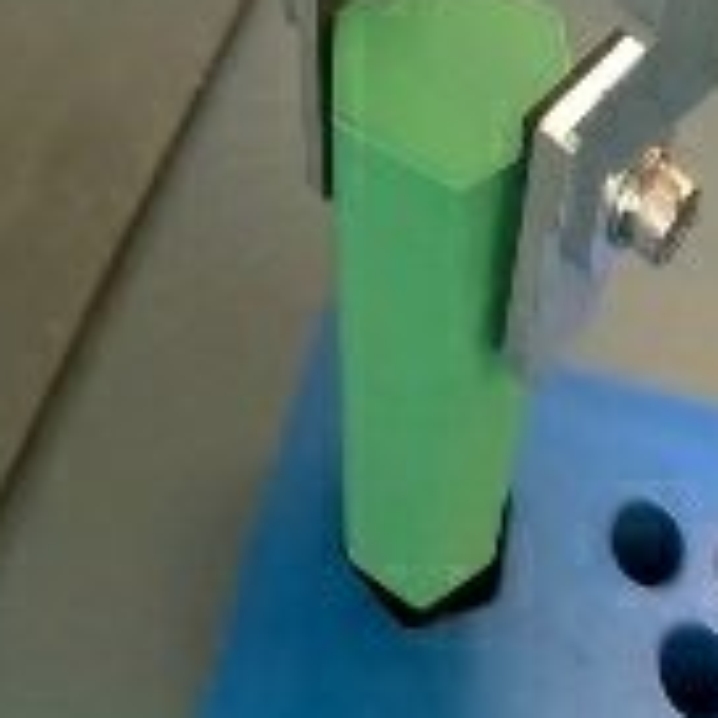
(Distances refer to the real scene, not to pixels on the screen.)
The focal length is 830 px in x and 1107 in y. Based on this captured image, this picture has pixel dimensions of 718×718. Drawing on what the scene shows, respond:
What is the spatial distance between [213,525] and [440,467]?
125 mm

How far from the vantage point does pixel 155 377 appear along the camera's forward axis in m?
0.293

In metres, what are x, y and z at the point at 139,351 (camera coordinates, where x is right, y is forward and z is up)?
(-0.078, 0.298, 0.002)

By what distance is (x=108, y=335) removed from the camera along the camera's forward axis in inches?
11.89

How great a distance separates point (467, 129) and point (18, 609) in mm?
193

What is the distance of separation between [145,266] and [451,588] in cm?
17.6

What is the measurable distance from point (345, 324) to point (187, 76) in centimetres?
22.4

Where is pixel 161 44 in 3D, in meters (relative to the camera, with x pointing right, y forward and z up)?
(-0.079, 0.337, 0.094)

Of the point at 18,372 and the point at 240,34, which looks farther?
the point at 240,34

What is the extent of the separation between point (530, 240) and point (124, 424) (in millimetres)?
195

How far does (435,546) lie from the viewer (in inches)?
6.90

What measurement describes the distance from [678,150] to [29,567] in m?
0.278

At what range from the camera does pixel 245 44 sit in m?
0.379

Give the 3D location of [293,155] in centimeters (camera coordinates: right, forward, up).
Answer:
(-2.7, 34.5, 6.3)

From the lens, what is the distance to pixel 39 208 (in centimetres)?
28.5

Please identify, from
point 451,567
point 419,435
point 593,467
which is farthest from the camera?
point 593,467

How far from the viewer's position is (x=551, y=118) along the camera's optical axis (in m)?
0.113

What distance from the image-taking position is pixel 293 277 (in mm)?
314

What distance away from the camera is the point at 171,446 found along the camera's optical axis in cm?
27.9

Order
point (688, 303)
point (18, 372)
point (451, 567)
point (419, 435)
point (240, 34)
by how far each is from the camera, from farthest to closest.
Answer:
point (240, 34) > point (688, 303) > point (18, 372) > point (451, 567) > point (419, 435)

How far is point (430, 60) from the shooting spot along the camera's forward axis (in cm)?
13.4

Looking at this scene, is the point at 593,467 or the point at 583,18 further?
the point at 583,18

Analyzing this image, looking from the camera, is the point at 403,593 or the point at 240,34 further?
the point at 240,34
